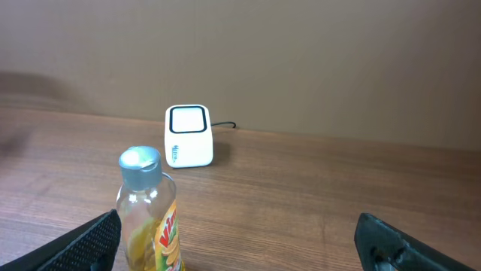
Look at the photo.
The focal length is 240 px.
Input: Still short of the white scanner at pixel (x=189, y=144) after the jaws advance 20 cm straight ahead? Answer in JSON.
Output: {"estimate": true}
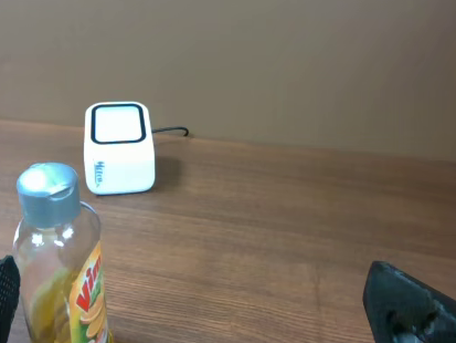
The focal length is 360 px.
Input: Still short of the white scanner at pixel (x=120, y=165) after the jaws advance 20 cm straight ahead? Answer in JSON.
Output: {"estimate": true}
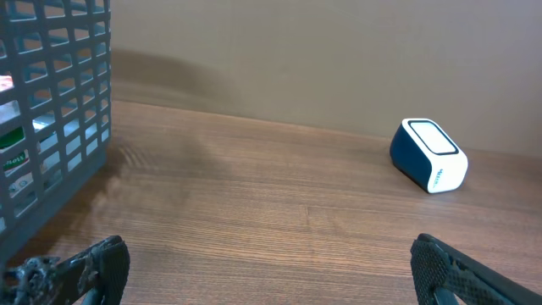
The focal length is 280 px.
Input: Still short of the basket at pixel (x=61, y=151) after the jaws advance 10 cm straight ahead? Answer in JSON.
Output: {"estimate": true}
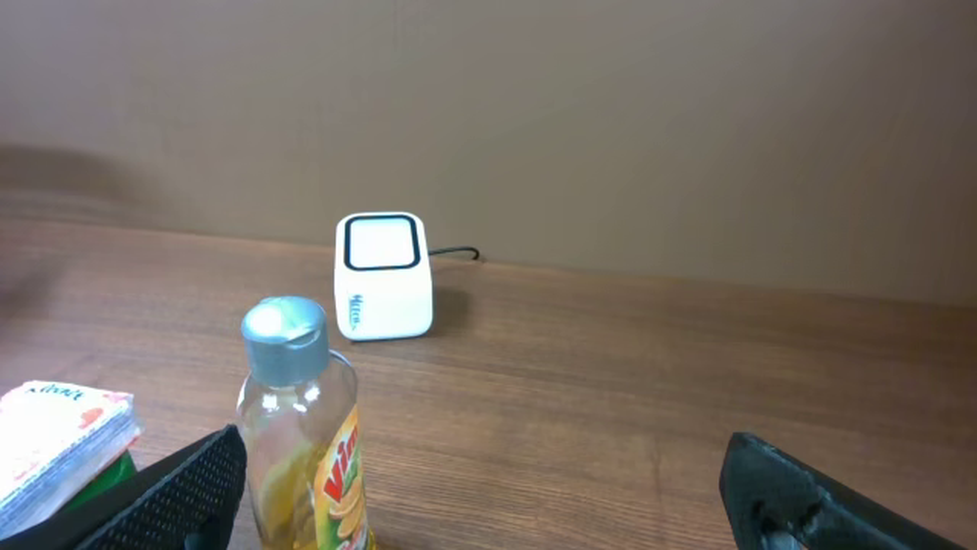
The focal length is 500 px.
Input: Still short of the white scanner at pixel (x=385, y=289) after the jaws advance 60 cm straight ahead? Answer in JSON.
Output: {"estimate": false}
